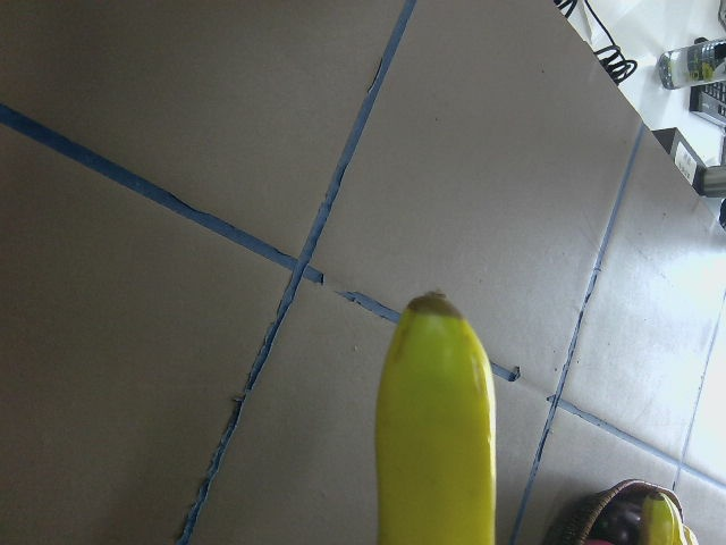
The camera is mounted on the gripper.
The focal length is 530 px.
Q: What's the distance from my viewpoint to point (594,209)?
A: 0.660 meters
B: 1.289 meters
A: A
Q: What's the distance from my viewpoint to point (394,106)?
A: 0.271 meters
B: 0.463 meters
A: B
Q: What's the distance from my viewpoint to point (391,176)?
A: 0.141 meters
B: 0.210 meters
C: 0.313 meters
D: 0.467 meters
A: D
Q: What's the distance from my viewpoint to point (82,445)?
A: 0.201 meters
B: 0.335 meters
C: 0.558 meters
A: B
